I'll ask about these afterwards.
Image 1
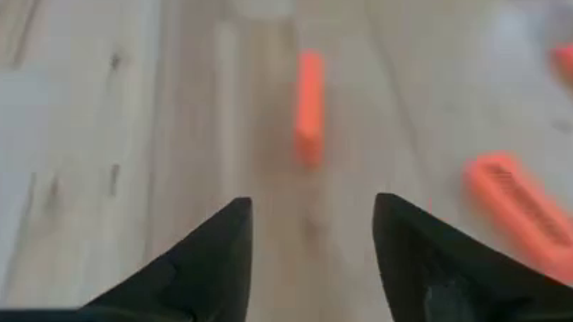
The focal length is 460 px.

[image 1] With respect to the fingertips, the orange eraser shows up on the right side of the frame.
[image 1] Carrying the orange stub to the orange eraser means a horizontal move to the right in the frame.
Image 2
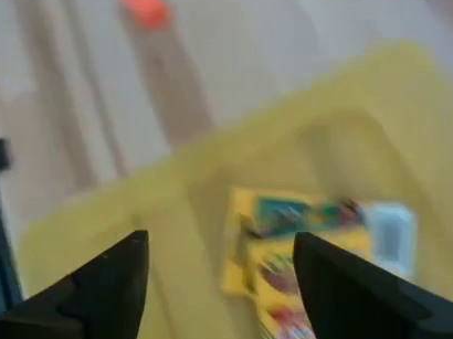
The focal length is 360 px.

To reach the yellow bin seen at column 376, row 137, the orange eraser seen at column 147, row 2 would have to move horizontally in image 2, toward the right.
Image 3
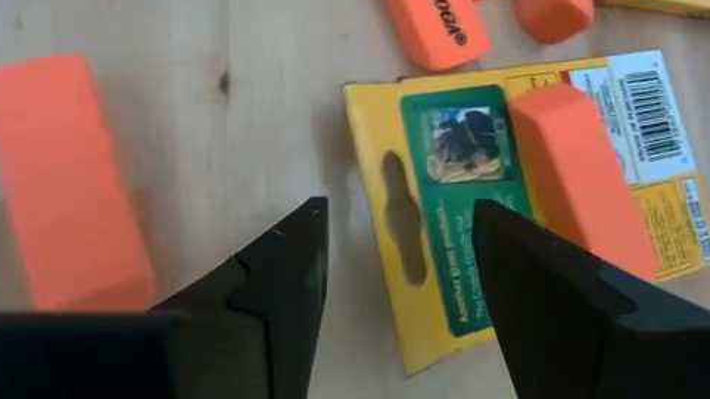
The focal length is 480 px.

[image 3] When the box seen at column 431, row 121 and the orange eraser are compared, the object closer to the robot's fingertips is the box.
